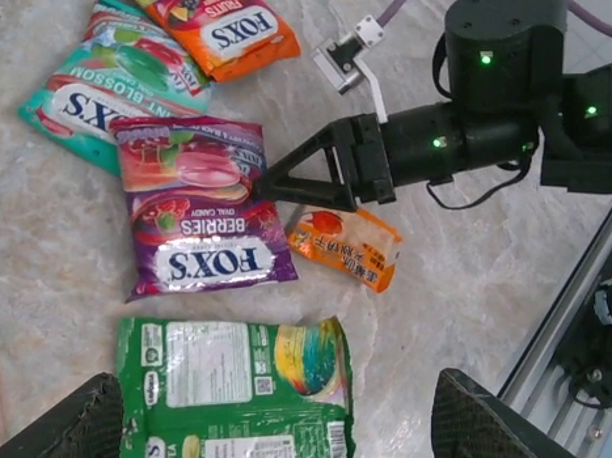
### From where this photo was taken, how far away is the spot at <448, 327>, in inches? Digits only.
18.4

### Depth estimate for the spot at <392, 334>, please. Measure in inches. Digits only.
17.5

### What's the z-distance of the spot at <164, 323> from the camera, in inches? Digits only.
14.1

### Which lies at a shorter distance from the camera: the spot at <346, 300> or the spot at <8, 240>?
spot at <8, 240>

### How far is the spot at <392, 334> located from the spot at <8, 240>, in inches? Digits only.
12.3

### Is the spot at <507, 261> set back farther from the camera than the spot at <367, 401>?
yes

